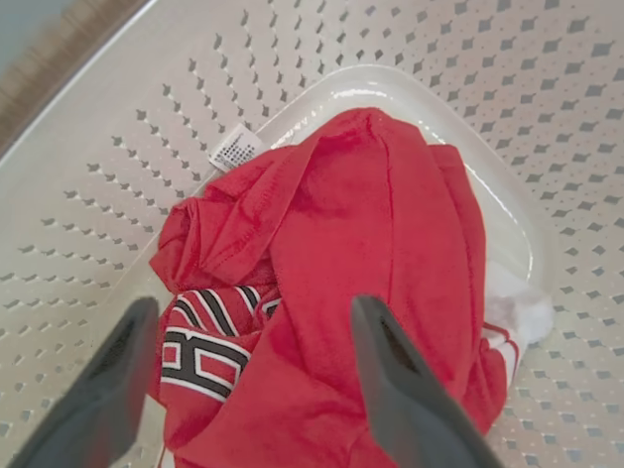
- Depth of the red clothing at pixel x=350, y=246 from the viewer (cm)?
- Approx. 20.2 cm.
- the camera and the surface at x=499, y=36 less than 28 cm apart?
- Yes.
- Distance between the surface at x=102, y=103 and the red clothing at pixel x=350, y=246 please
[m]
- Approx. 0.107 m.
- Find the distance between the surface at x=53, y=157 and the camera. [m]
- Approx. 0.148 m.
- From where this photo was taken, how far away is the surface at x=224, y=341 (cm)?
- Approx. 19.2 cm.
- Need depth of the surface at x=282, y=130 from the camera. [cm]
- Approx. 24.7 cm.
